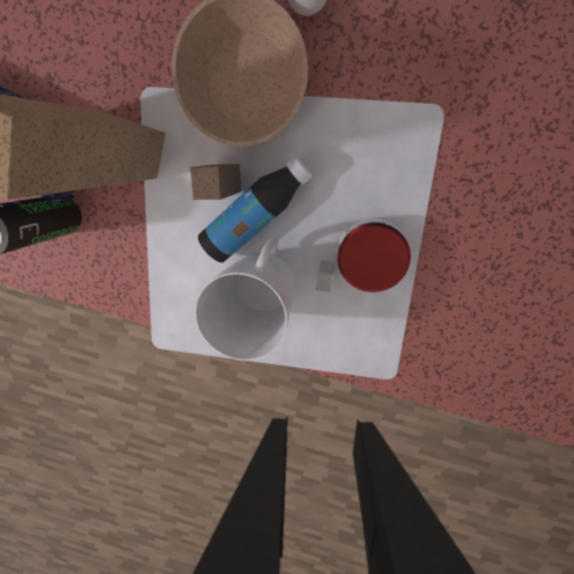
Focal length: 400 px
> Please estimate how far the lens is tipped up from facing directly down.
roughly 20 deg
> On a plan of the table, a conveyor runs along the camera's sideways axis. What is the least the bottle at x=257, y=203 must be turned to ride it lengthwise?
roughly 41 deg
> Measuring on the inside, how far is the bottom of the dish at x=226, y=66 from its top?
roughly 4.3 centimeters
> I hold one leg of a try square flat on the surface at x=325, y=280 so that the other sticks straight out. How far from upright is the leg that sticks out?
roughly 0 deg
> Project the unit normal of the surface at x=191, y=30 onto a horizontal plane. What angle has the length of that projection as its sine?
roughly 73 deg
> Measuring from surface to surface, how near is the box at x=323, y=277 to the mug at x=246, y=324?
roughly 2.8 centimeters
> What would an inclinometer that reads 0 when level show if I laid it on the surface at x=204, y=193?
roughly 1 deg
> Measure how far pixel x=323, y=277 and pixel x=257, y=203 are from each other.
roughly 11.2 centimeters
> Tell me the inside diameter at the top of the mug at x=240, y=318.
roughly 9.6 centimeters
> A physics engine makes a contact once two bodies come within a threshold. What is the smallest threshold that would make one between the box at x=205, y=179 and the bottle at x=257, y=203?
roughly 0.5 centimeters
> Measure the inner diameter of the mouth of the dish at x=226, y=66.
roughly 13.5 centimeters
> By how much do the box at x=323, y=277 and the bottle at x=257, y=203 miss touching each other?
roughly 7.8 centimeters
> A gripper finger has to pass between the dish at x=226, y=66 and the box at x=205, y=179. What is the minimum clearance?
roughly 2.0 centimeters
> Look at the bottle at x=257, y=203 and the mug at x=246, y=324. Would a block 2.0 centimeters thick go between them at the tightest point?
no
